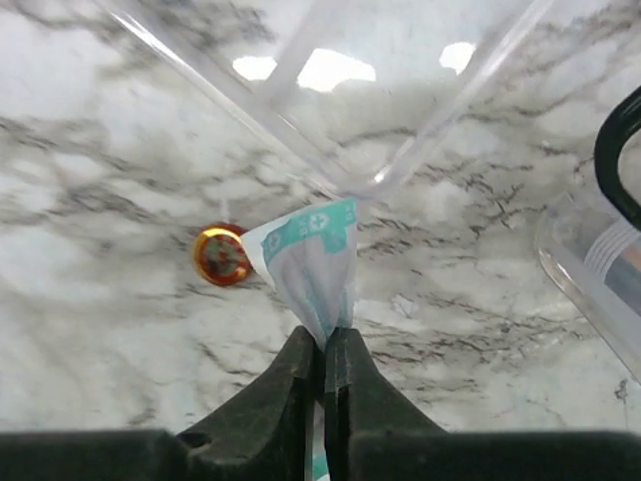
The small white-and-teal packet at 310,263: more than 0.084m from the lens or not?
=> yes
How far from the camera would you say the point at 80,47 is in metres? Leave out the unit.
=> 0.217
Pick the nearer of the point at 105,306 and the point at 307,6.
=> point at 307,6
